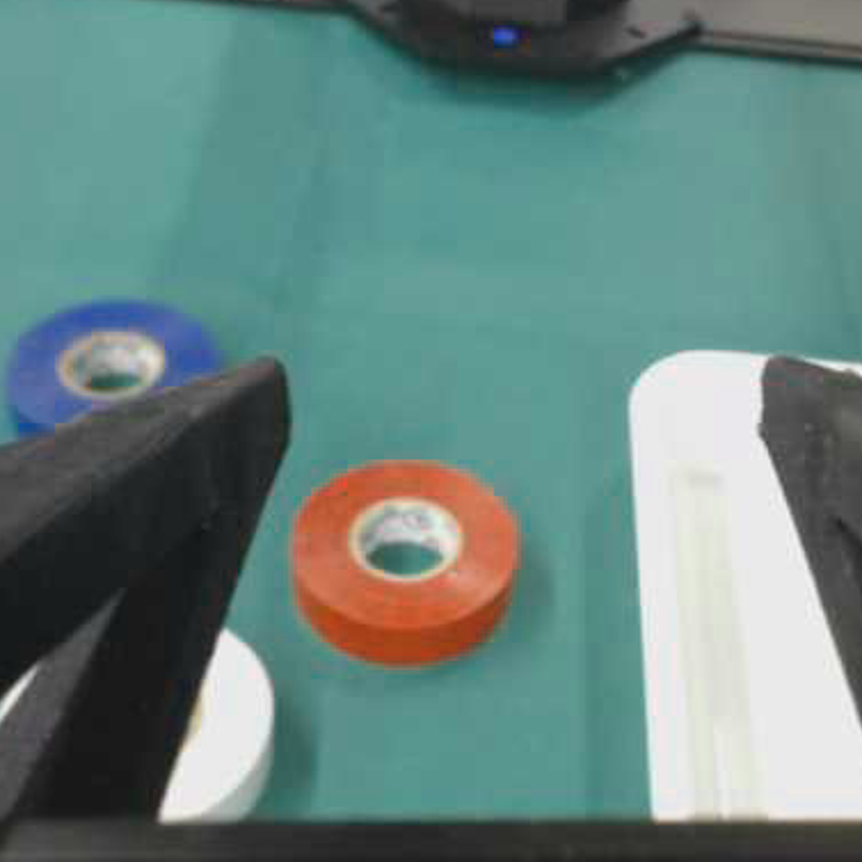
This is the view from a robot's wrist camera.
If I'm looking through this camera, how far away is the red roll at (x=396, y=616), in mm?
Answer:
~450 millimetres
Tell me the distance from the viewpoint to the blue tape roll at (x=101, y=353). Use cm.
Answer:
~53 centimetres
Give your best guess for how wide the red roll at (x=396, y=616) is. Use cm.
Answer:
~7 centimetres
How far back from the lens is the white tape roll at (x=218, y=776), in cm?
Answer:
~40 centimetres
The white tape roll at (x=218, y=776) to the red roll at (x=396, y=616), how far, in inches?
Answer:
~3 inches
